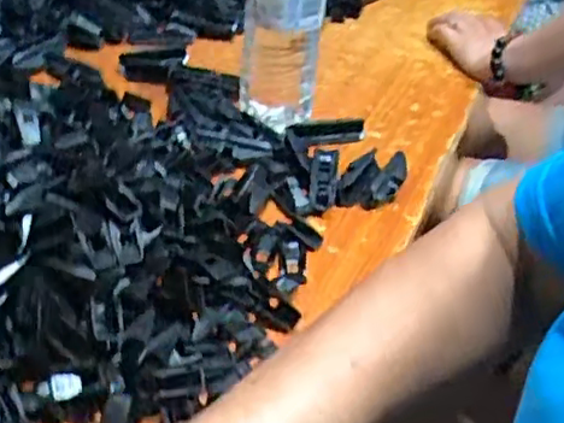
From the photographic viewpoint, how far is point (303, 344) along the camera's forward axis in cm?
35.9

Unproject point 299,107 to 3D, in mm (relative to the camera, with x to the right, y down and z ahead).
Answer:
(16, -99, 703)

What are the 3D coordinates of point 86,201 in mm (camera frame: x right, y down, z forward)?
(-128, -6, 475)

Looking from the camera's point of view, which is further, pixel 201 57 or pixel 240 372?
pixel 201 57

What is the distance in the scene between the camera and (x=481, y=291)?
356 millimetres

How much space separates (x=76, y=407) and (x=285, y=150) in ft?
0.998

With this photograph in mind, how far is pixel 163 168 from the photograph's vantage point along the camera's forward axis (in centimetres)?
59.6

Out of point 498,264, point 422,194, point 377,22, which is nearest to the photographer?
point 498,264

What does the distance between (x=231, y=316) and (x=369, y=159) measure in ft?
0.744

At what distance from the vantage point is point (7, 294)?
419 mm

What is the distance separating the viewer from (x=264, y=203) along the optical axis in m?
0.589

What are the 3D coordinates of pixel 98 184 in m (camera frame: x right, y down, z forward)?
(-0.125, -0.018, 0.495)

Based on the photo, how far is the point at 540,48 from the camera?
0.797 metres

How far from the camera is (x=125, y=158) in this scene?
559 mm

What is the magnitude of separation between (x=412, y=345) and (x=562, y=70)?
57.0cm

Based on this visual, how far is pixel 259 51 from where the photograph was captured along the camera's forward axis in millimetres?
671

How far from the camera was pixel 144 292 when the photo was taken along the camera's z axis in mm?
460

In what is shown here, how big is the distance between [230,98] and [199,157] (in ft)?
0.337

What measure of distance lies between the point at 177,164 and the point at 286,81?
140mm

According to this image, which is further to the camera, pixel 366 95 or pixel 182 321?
pixel 366 95

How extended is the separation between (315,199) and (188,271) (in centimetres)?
15.6

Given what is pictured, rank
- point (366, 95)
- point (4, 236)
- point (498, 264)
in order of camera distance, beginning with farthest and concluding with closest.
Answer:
point (366, 95), point (4, 236), point (498, 264)
